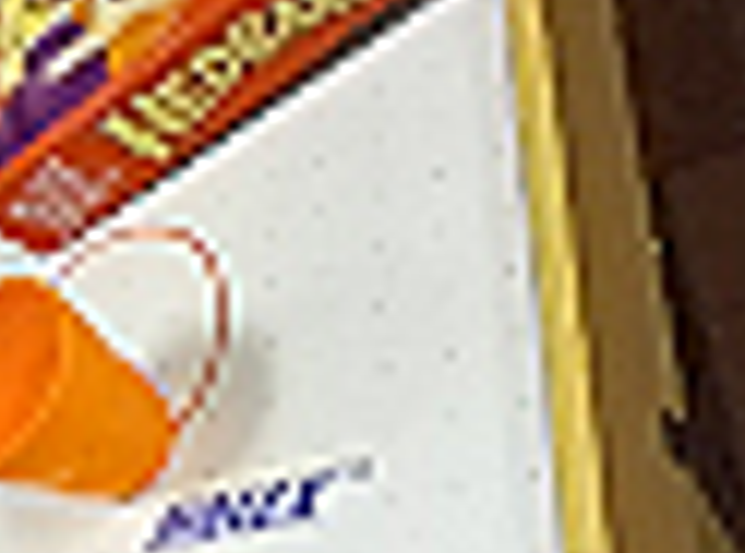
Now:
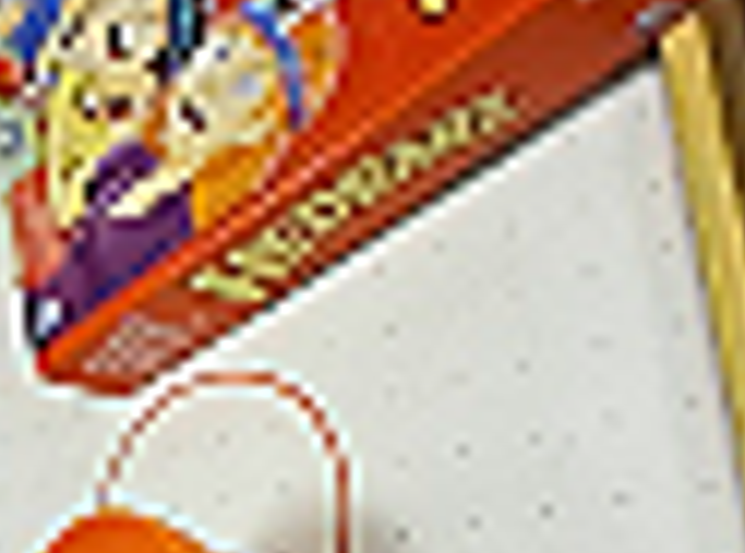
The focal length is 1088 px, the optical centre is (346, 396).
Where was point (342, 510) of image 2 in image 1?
[218, 327]
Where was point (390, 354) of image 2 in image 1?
[271, 199]
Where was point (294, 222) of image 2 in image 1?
[193, 76]
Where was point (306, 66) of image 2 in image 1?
out of view
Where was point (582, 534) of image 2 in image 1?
[409, 320]
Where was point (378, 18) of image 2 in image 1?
out of view
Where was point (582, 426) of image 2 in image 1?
[417, 236]
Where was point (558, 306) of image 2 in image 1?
[408, 147]
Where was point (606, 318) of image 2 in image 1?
[444, 151]
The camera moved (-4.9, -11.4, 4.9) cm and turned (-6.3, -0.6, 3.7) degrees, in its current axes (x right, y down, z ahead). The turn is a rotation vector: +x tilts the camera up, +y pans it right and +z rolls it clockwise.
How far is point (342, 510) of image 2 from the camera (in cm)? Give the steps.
Same point in image 1: (218, 327)
Lens distortion: small
Corrected for the turn = (218, 327) rotated by (6.3, 0.6, -3.7) degrees = (220, 214)
Disparity in y = 214 - 510 = -296 px
Pixels from centre = 214 - 396 = -182 px
Depth = (focal length * move down - pixels from centre * move ahead) / disparity = (1088 * (-11.4) - (-182) * 4.9) / (-296) = (-12403.2 - (-891.8)) / (-296) = -11511.4 / (-296) = 38.9 cm
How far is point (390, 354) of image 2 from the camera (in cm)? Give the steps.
Same point in image 1: (271, 199)
Lens distortion: small
Corrected for the turn = (271, 199) rotated by (6.3, 0.6, -3.7) degrees = (264, 78)
Disparity in y = 78 - 354 = -276 px
Pixels from centre = 78 - 396 = -318 px
Depth = (focal length * move down - pixels from centre * move ahead) / disparity = (1088 * (-11.4) - (-318) * 4.9) / (-276) = (-12403.2 - (-1558.2)) / (-276) = -10845 / (-276) = 39.3 cm
